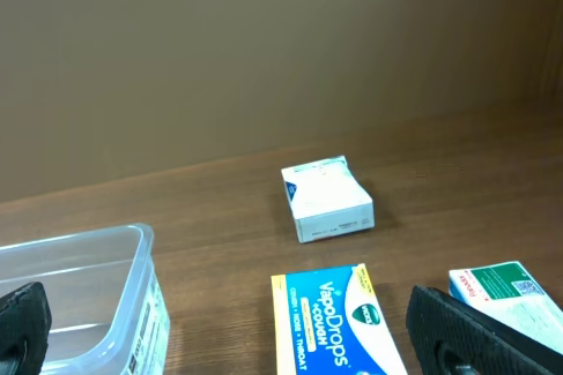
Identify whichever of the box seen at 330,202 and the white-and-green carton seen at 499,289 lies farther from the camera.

The box

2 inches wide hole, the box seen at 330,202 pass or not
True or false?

False

